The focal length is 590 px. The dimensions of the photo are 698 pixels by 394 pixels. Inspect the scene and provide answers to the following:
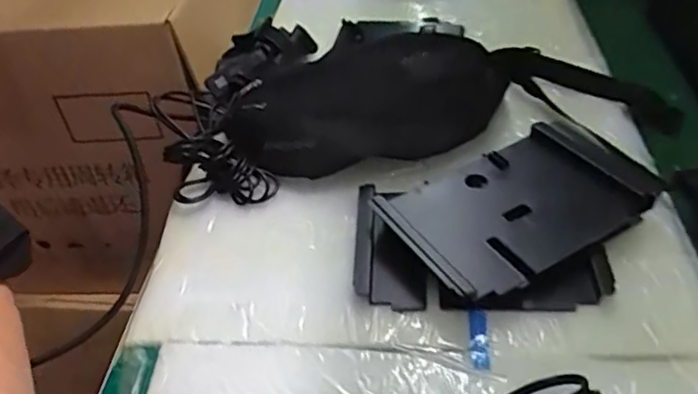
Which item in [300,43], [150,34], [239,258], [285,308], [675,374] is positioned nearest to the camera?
[675,374]

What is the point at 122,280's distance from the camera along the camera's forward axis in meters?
0.86

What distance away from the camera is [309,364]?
0.41m

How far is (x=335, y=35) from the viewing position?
29.91 inches

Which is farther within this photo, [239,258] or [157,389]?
[239,258]

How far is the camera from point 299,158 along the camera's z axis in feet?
1.82

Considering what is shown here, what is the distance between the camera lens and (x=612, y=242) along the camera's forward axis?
1.458 feet

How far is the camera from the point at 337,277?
0.46m

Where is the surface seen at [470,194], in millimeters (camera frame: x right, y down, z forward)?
(101, -2, 490)

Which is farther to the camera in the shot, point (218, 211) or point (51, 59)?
point (51, 59)

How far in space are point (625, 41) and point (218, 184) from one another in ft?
1.41

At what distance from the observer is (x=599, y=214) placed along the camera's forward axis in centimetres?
46.5

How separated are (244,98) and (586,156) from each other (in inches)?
12.49

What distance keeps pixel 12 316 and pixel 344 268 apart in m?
0.23

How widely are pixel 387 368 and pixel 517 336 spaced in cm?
9.2

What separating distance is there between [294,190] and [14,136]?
0.37m

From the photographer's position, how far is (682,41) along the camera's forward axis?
2.100 feet

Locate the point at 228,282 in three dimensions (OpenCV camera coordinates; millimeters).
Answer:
(-96, 69, 473)

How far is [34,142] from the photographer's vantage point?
2.247 feet

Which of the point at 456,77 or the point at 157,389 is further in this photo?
the point at 456,77

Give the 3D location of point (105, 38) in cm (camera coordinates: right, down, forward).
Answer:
(-24.9, -16.2, 60.3)

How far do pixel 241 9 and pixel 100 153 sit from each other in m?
0.33

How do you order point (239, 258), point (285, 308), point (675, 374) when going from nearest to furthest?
point (675, 374), point (285, 308), point (239, 258)
